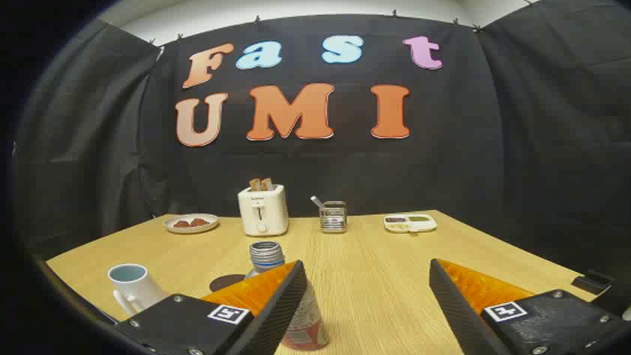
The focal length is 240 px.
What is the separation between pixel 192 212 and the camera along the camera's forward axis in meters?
1.061

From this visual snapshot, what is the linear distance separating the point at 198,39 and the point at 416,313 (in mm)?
1548

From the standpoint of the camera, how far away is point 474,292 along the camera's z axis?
8.5 cm

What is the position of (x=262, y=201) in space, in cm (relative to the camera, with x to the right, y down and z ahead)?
(-16.0, 8.0, 71.1)

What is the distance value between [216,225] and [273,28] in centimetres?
104.4

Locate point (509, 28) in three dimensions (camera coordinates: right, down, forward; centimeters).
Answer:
(87.7, -84.3, 62.9)

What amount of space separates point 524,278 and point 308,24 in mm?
1321

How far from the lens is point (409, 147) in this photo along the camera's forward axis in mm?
917

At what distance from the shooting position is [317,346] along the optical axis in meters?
0.221

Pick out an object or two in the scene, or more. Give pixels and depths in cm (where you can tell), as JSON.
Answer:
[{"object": "white divided tray", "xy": [410, 222], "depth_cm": 71.4}, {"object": "handle", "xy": [122, 299]}, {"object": "red label", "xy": [308, 334], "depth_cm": 21.1}, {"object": "dark round coaster", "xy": [226, 281]}]

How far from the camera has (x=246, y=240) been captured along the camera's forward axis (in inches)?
27.86

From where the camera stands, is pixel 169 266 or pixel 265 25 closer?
pixel 169 266

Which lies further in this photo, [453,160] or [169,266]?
[453,160]

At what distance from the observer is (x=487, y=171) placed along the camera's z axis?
866mm

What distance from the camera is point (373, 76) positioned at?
0.917 meters

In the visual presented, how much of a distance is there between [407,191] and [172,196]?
111.5 cm

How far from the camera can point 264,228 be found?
0.720 metres
